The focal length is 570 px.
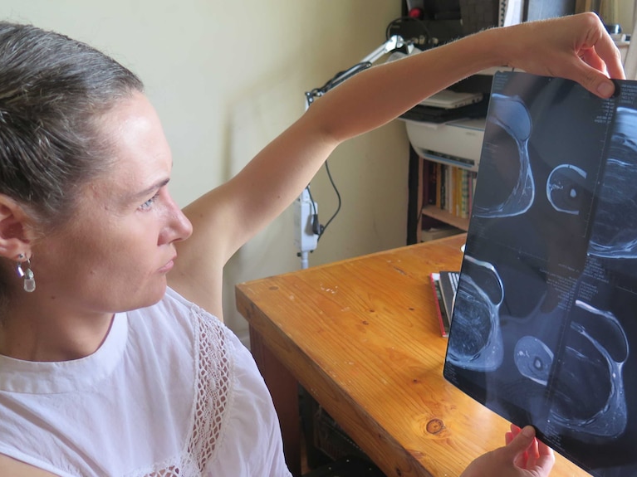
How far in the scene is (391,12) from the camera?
2114 mm

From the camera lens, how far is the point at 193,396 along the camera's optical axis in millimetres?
812

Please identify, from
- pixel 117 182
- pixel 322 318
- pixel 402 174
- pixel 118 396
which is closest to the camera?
pixel 117 182

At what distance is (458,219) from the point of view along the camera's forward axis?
7.04 feet

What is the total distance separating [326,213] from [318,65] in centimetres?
55

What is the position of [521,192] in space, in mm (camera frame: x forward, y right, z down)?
(735, 262, -60)

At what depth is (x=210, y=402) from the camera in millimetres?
821

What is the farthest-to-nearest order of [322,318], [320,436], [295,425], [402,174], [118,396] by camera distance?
1. [402,174]
2. [320,436]
3. [295,425]
4. [322,318]
5. [118,396]

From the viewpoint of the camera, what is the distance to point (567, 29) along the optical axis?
2.21 feet

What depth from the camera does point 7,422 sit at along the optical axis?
64 centimetres

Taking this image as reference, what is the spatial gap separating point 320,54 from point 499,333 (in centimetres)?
149

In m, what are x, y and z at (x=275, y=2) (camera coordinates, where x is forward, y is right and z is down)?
(1.90, -0.14, -0.78)

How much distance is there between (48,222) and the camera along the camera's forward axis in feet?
1.95

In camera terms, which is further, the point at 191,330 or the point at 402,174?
the point at 402,174

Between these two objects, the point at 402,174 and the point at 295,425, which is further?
the point at 402,174

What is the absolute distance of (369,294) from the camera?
1.21 meters

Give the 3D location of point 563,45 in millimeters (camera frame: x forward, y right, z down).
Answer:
(681, 294, -232)

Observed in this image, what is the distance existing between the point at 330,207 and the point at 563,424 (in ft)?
5.20

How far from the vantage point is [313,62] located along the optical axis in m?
2.02

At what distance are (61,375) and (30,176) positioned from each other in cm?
26

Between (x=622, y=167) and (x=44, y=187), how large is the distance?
2.01 feet

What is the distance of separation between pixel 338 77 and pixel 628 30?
83 centimetres
